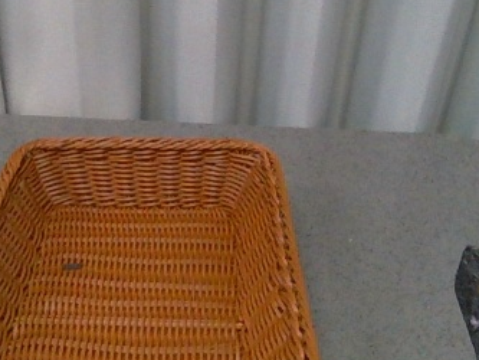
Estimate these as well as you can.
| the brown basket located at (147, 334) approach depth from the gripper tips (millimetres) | 207 |
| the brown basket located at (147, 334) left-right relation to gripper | left |
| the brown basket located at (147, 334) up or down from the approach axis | down |
